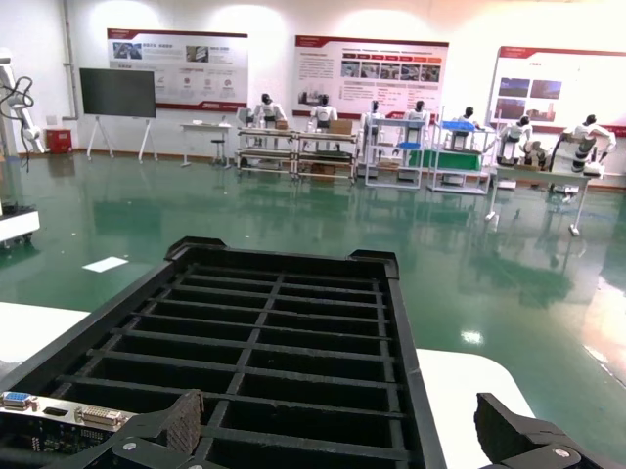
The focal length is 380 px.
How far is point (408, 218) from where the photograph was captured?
183.30 inches

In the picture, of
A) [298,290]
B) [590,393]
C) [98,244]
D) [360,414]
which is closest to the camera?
[360,414]

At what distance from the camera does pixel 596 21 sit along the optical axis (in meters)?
7.106

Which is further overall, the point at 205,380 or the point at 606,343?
the point at 606,343

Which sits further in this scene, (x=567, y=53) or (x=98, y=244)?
(x=567, y=53)

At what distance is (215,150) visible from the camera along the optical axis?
757.5cm

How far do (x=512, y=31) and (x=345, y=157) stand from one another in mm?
4092

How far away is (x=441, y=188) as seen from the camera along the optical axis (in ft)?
21.915

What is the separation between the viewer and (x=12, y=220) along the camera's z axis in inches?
107.98

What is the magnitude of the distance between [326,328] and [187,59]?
830.0 cm

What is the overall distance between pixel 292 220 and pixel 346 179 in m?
3.114

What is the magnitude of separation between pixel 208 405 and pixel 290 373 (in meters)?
0.078

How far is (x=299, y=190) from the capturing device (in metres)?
5.927

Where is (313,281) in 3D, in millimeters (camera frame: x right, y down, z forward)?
(-2, 66, 569)

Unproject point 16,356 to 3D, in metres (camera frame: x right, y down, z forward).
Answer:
(-0.412, 0.164, 0.523)

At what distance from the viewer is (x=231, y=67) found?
24.643 ft

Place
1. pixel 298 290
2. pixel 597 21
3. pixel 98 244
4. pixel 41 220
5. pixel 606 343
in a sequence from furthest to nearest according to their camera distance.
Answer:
pixel 597 21 > pixel 41 220 > pixel 98 244 > pixel 606 343 > pixel 298 290

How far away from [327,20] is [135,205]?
536.4 cm

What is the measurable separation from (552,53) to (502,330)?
7.365 meters

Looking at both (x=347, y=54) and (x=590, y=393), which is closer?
(x=590, y=393)

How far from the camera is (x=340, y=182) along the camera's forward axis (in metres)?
6.929

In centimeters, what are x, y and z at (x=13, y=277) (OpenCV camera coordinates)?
(-191.8, 25.4, 240.8)

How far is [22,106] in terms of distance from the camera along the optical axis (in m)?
2.693
